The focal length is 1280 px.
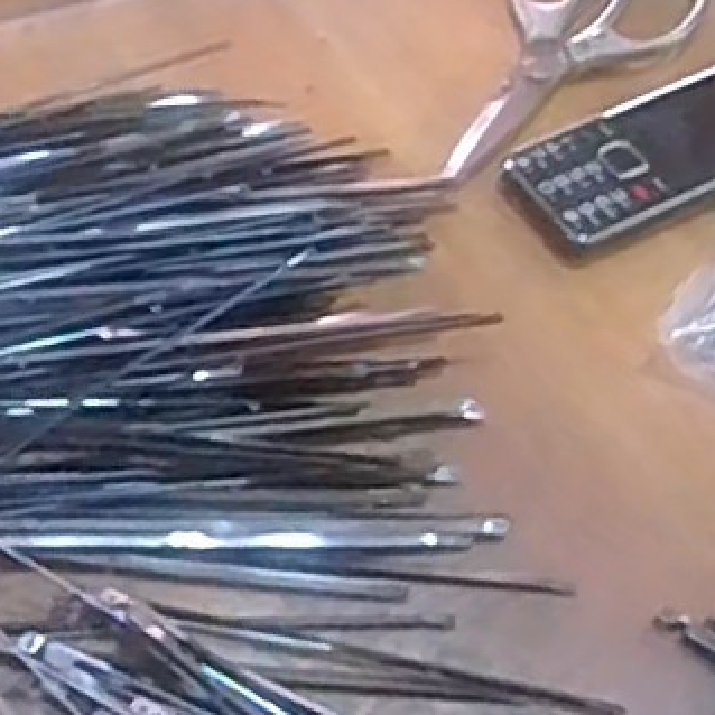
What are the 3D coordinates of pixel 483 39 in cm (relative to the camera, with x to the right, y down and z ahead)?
(5.7, -14.5, 57.7)

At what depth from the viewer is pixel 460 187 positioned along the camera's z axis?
511 millimetres

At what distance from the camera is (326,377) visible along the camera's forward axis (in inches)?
17.63

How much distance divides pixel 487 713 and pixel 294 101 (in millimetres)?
252

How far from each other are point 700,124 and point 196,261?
0.217 metres

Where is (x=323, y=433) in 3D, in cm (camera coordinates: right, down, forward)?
(-1.2, 2.5, 43.7)

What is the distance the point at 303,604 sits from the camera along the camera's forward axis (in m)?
0.405

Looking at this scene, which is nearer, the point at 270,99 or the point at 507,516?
the point at 507,516

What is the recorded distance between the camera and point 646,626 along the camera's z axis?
1.370ft

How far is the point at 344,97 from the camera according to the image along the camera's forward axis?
53.3cm

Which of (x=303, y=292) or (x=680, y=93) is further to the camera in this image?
(x=680, y=93)

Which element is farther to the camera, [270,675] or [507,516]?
[507,516]

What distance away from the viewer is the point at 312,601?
40.6 cm

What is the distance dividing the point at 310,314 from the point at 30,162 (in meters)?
0.118

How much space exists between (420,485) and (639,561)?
0.245ft

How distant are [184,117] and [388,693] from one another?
0.229 meters

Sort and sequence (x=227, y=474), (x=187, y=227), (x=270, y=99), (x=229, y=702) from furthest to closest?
1. (x=270, y=99)
2. (x=187, y=227)
3. (x=227, y=474)
4. (x=229, y=702)

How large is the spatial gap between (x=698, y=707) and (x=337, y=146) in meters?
0.242

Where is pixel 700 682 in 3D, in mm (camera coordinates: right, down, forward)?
(103, 97, 407)

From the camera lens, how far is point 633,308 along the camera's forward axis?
0.488m

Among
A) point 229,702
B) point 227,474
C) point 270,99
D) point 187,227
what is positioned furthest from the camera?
point 270,99

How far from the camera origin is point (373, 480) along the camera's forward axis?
1.417 feet

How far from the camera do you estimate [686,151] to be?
0.513 meters
